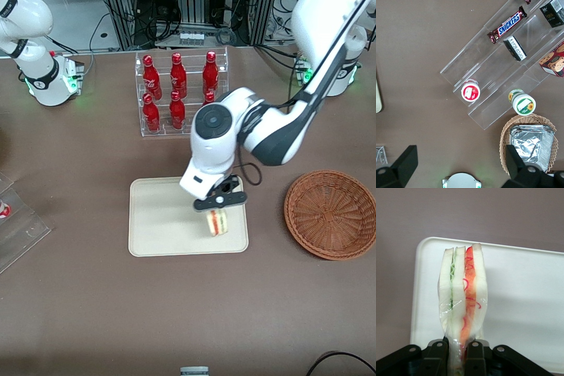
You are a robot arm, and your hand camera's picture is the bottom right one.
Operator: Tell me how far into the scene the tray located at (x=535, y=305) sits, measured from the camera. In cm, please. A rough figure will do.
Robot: 33 cm.
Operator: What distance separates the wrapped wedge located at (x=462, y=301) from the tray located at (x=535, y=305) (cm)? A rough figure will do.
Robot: 25 cm.
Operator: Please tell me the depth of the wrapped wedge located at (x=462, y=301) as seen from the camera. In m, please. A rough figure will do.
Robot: 0.13 m.
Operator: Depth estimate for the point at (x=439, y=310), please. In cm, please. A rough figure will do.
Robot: 13 cm.
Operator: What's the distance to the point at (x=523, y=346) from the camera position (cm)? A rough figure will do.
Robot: 34 cm.
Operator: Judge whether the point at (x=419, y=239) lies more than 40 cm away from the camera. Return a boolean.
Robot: False
